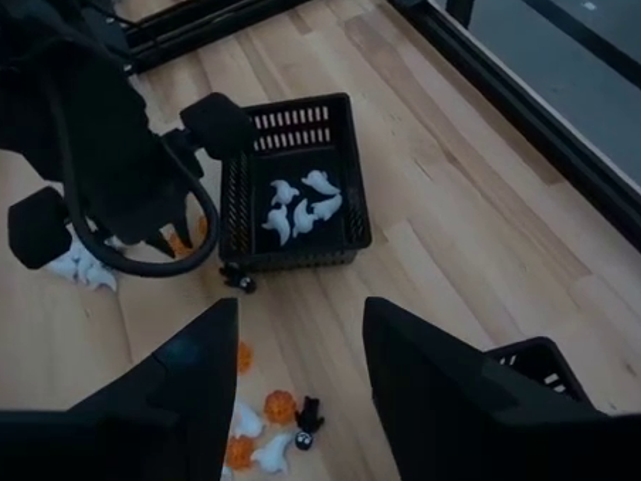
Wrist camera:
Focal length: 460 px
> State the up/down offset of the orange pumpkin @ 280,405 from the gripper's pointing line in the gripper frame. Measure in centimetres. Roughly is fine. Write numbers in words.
Down by seventeen centimetres.
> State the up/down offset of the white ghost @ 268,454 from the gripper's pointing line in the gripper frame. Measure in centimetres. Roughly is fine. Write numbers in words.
Down by nineteen centimetres.
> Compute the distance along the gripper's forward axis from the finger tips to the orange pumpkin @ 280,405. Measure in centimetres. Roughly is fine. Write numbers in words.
Seventeen centimetres.
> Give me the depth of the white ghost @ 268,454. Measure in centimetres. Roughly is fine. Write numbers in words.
Thirty-one centimetres.
